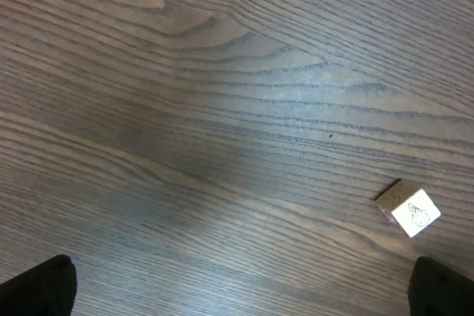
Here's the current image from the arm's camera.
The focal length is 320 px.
In the photo, the block near (407, 206) is found to the right of the gripper.
The remaining forward travel before the fingers are even with the block near (407, 206) is 5.4 in.
